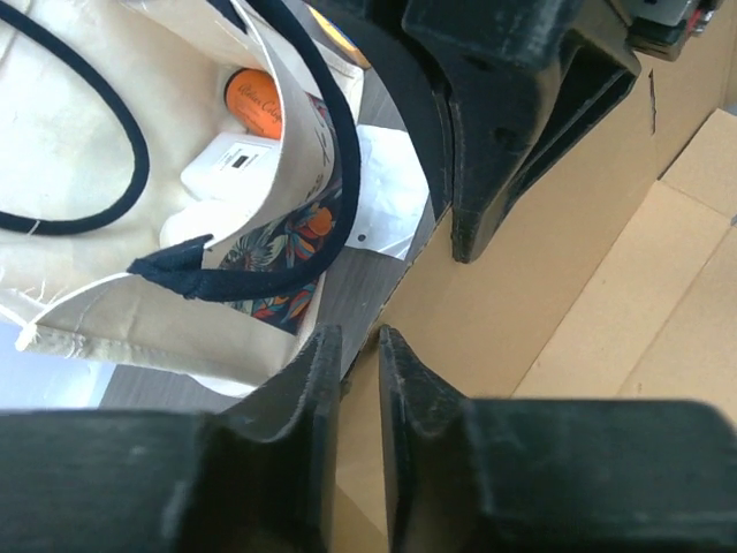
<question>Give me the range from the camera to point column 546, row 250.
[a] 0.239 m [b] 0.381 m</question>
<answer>a</answer>
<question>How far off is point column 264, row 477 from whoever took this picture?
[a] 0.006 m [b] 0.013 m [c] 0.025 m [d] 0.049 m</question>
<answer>d</answer>
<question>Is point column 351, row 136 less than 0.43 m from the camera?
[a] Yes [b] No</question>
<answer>a</answer>
